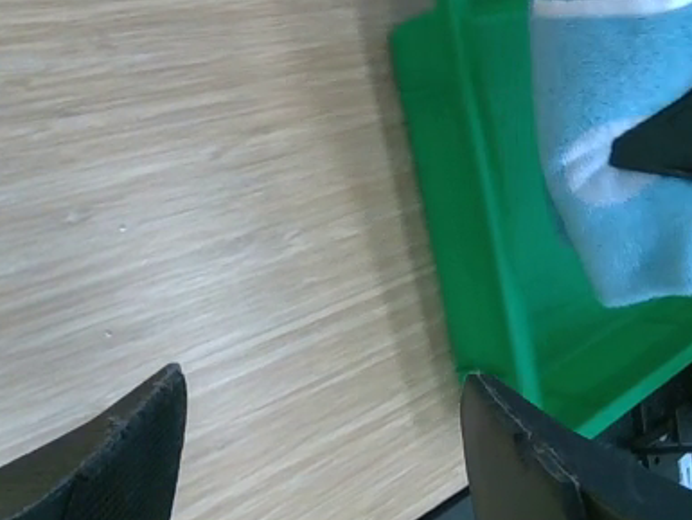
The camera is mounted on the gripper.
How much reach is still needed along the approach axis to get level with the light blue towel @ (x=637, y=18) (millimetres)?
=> Approximately 164 millimetres
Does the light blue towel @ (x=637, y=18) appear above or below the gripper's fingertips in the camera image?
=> Above
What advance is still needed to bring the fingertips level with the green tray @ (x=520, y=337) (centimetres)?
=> Approximately 12.5 centimetres
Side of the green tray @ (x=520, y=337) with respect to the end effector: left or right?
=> Right
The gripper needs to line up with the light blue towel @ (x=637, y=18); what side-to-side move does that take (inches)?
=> Right 4.5 inches
